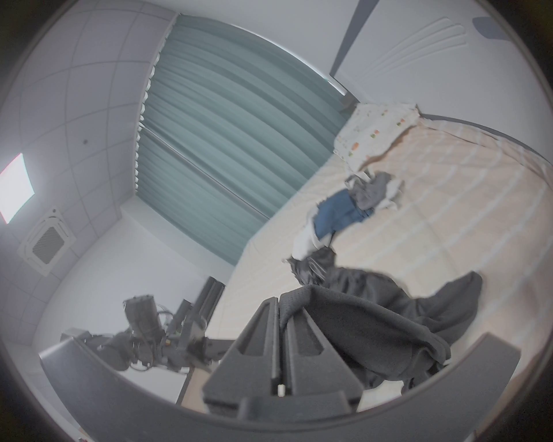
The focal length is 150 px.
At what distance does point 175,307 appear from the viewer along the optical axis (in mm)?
2211

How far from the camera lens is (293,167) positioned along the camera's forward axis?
1.65 meters

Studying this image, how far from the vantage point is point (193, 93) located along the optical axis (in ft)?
4.13

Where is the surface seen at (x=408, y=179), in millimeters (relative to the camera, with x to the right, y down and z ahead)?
(415, -132, 362)

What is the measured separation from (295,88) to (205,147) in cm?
126.1

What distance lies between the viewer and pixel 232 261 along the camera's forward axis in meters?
3.08

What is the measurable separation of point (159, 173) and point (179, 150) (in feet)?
2.31

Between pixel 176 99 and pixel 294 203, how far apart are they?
1.96m

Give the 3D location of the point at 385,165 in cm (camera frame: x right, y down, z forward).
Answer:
(43.1, -21.7, 48.5)

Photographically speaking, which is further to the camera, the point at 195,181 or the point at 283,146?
the point at 195,181

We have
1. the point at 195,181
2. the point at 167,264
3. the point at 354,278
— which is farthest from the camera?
the point at 167,264

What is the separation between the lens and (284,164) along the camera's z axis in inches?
64.64

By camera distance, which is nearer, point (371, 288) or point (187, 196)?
point (371, 288)

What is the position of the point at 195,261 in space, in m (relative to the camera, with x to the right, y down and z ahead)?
(-1.604, 0.803, 2.720)

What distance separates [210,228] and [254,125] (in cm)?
189.1

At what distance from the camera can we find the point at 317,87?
1.11m

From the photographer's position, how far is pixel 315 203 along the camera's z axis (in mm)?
891

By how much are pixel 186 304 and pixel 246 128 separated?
281.9 centimetres

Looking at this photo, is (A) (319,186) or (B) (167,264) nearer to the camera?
(A) (319,186)

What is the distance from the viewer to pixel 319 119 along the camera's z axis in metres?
1.29

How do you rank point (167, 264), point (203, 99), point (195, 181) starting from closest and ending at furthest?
point (203, 99) → point (195, 181) → point (167, 264)

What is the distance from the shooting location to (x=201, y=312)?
7.248 ft

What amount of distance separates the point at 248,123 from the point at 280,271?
151.9cm
